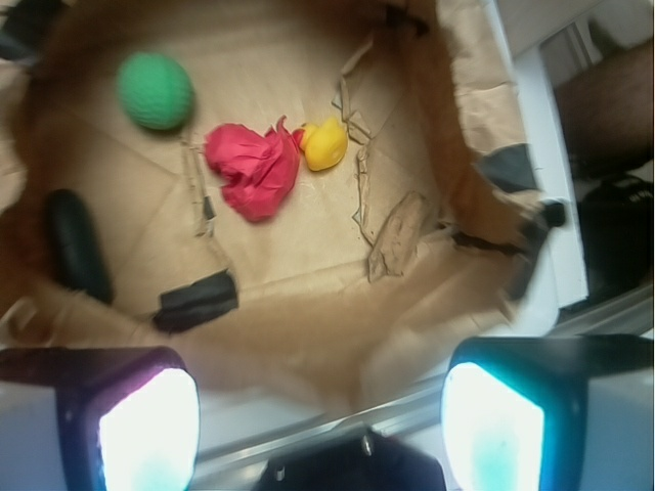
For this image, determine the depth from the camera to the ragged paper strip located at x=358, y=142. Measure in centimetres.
23.3 centimetres
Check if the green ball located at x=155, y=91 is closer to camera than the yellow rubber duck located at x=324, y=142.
yes
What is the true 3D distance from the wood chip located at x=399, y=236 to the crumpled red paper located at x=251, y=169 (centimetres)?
11.0 centimetres
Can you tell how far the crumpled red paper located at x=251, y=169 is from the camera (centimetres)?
19.2 centimetres
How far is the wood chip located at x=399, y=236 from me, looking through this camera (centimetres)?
23.3 centimetres
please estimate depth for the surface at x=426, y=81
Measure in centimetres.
23.0 centimetres
